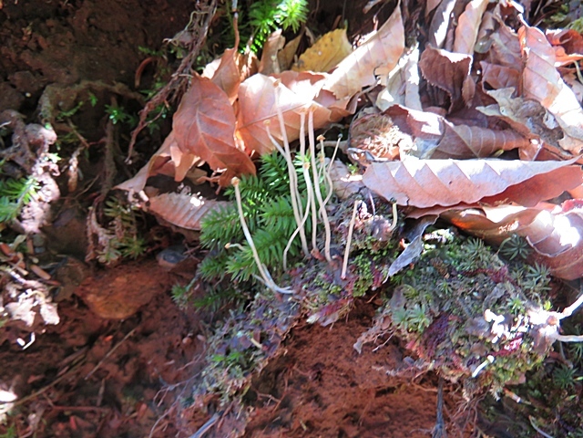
**Question:** Find the true width of the moss clump at <470, 315>.
**Answer:** 2.3 inches

**Question:** What is the direct line distance between the moss clump at <470, 315> and the yellow leaf at <325, 52>?
**Answer:** 5.1 inches

**Question:** Give the true size of the dry beech leaf at <470, 181> along its longest axis.
**Answer:** 3.1 inches

**Question:** Which is farther away in this picture, the yellow leaf at <325, 52> or the moss clump at <470, 315>?
**Answer:** The yellow leaf

